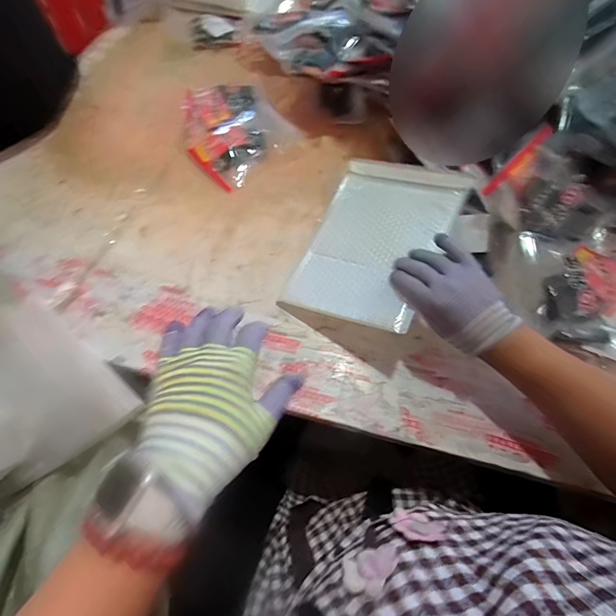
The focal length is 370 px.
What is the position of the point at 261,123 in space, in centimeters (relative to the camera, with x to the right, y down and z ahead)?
(-8.9, -35.1, 71.5)

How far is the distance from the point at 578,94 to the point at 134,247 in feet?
2.15

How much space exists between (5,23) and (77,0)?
57.66 inches

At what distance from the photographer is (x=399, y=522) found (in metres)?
0.29

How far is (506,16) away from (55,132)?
0.80m

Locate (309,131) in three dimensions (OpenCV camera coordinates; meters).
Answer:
(0.002, -0.351, 0.745)

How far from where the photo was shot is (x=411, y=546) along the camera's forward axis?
0.886 feet

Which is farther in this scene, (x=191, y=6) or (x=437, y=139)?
(x=191, y=6)

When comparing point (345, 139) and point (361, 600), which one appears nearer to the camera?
point (361, 600)

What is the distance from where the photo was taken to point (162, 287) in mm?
546

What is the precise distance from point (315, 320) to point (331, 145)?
368 millimetres

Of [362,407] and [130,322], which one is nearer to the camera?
[362,407]

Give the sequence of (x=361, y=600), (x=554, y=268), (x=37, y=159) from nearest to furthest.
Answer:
(x=361, y=600)
(x=554, y=268)
(x=37, y=159)

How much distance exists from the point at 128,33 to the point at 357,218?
2.615 feet

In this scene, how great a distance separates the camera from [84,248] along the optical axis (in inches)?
23.27

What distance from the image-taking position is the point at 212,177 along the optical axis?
0.66m

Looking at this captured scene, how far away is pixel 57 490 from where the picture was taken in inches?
19.99

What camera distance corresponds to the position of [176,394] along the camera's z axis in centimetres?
27.5

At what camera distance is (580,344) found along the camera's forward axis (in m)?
0.48

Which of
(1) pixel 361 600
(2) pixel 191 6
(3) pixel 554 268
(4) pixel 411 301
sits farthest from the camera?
(2) pixel 191 6

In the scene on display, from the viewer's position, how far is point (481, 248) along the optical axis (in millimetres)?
539

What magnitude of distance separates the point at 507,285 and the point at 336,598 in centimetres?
45.6

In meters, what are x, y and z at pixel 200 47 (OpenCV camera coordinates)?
(-0.252, -0.608, 0.875)
